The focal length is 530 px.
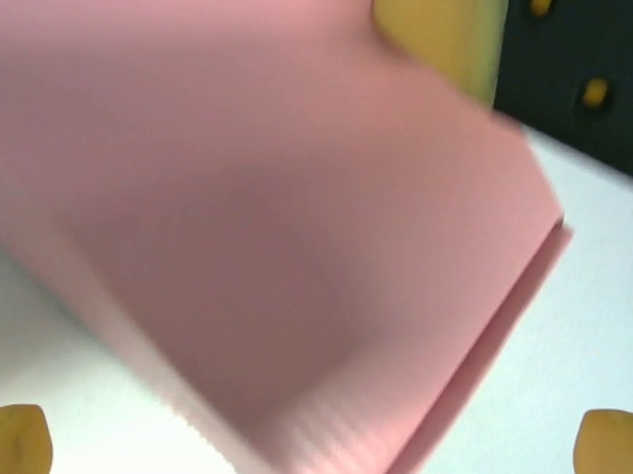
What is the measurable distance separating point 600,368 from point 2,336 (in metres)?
0.23

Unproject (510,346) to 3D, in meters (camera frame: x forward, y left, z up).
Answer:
(0.198, -0.073, -0.041)

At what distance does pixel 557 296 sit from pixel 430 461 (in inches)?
3.37

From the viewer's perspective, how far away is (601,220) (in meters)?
0.23

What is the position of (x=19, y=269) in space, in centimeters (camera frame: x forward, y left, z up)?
(10.9, 6.3, -0.7)

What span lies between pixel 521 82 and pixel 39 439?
10.2 centimetres

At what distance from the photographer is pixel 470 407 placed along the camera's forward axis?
0.19 m

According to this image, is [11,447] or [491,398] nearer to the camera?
[11,447]

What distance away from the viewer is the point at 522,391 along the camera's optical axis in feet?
0.67

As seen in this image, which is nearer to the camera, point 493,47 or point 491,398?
point 493,47

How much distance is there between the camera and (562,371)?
21.7 centimetres

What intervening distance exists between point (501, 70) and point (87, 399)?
0.358 feet

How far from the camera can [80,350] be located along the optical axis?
11.7 centimetres

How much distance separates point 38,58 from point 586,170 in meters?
0.21

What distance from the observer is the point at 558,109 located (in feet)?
0.27

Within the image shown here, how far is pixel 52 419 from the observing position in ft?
0.37

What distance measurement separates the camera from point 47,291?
11.1 centimetres

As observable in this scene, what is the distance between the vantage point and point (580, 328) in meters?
0.22

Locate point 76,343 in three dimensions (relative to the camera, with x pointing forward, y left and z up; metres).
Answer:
(0.116, 0.054, -0.024)

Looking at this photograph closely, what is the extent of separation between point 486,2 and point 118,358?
0.342ft
